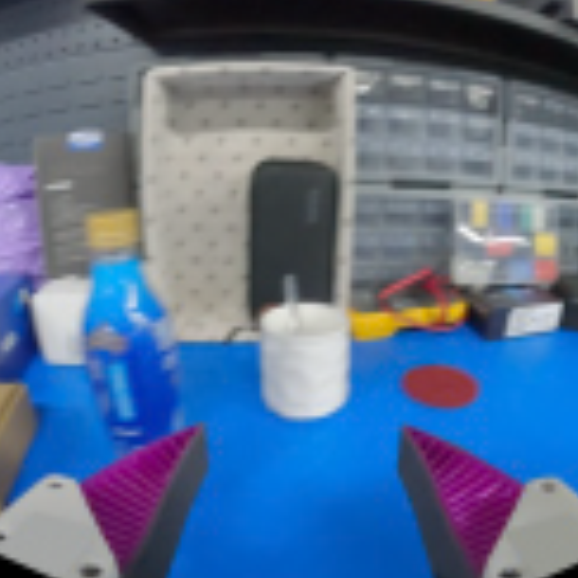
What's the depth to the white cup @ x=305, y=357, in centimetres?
About 36.5 cm.
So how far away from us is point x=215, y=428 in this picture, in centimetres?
38.4 cm from the camera.
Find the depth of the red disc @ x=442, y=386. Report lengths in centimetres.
Depth: 43.3 cm.
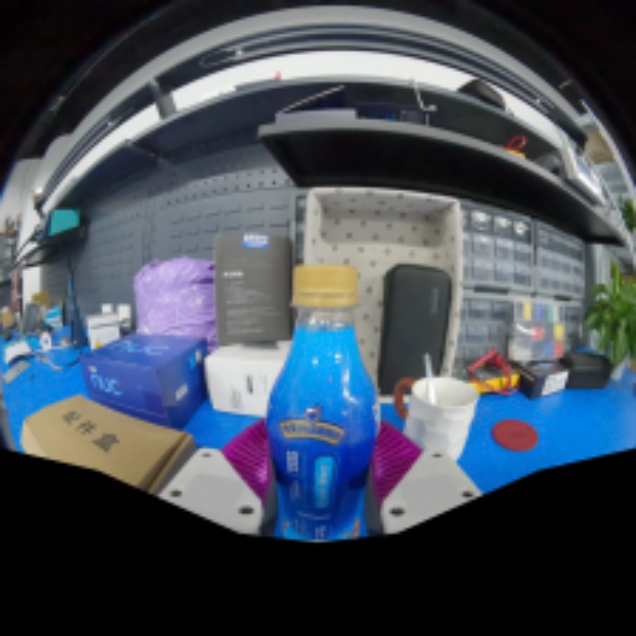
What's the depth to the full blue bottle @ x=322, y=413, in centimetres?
About 9.0 cm.
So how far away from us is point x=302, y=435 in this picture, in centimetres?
9.0 cm from the camera.
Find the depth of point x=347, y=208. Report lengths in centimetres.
Depth: 40.3 cm.
